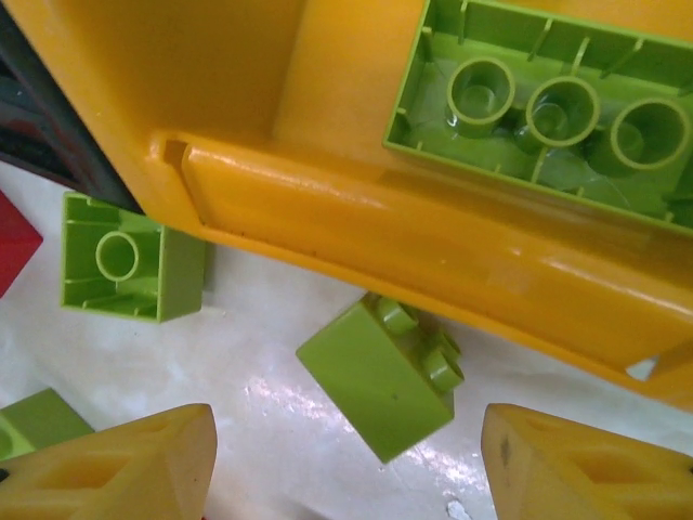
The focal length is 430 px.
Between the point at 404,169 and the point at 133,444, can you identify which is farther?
the point at 404,169

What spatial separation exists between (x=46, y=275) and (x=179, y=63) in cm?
11.1

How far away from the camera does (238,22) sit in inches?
3.39

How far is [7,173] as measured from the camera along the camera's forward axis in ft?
0.47

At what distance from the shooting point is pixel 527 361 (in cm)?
11.3

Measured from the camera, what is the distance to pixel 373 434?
0.09m

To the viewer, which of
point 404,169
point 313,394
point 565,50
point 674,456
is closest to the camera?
point 674,456

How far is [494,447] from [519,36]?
0.282 ft

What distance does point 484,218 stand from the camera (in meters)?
0.07

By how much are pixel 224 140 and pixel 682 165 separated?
0.10m

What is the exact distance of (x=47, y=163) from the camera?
0.10 meters

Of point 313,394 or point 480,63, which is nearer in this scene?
point 480,63

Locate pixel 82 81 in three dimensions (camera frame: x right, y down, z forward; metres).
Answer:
(-0.040, -0.028, 0.063)

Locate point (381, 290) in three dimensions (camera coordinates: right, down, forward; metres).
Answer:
(0.007, 0.005, 0.086)

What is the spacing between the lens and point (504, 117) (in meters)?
0.09

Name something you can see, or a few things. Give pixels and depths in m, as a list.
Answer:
- orange bin (357, 217): 0.073 m

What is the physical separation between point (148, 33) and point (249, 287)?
0.250ft

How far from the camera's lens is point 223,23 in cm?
8.2
